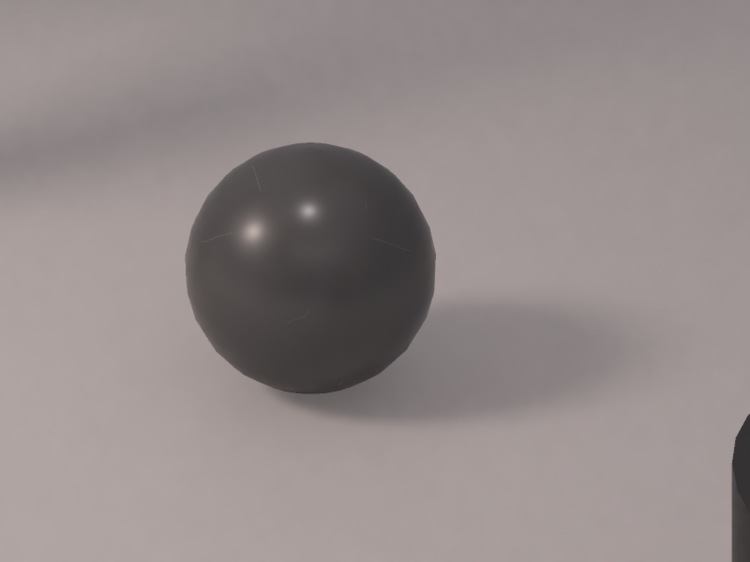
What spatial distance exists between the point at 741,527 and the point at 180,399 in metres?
0.253

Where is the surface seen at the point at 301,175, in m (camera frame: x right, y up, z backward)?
(-0.019, 0.027, -0.403)

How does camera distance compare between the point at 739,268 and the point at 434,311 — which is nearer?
the point at 434,311

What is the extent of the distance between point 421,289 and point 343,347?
1.04 inches

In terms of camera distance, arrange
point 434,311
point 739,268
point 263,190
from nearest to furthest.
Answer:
1. point 263,190
2. point 434,311
3. point 739,268

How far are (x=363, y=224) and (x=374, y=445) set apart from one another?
5.7 cm

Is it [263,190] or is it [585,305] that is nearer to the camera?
[263,190]

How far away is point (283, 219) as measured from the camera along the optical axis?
15.59 inches

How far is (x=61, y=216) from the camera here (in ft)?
1.783

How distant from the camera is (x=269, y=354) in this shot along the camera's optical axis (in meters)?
0.404

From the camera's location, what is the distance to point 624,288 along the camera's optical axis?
0.498m

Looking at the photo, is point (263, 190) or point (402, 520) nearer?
point (402, 520)

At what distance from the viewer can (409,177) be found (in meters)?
0.583

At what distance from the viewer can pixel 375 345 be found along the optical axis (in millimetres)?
406

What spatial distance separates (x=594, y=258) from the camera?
20.43 inches

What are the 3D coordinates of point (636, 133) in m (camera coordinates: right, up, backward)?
(0.103, 0.058, -0.631)

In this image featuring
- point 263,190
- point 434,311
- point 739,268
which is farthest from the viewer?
point 739,268

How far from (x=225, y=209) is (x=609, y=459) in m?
0.116

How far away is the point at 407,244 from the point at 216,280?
0.161 ft

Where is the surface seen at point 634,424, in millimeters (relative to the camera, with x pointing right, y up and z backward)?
(68, -38, -421)

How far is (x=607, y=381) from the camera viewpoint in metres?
0.442

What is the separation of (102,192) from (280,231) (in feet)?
0.607

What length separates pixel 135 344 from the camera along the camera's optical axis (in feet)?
1.503
